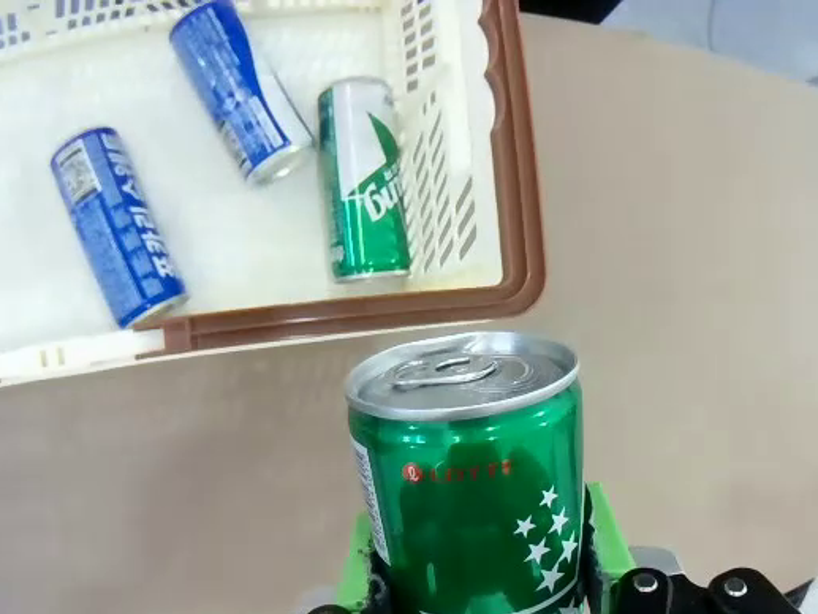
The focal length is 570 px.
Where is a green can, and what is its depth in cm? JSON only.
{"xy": [462, 420], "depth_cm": 10.5}
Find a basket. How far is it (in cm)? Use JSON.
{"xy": [37, 70], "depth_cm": 30.2}
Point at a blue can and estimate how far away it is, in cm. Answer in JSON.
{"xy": [94, 173], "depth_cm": 28.9}
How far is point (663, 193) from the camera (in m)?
0.464
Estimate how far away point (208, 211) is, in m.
0.359
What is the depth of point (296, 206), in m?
0.377
